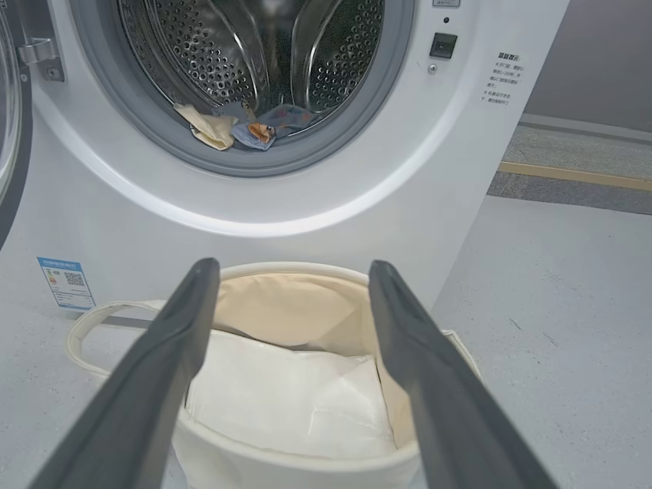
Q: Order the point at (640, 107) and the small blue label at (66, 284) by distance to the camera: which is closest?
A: The small blue label at (66, 284).
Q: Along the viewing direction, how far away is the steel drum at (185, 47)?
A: 0.685 meters.
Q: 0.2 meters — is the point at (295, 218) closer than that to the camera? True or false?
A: False.
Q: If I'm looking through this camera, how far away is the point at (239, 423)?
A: 0.440 meters.
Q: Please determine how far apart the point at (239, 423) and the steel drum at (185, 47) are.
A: 0.659 meters.
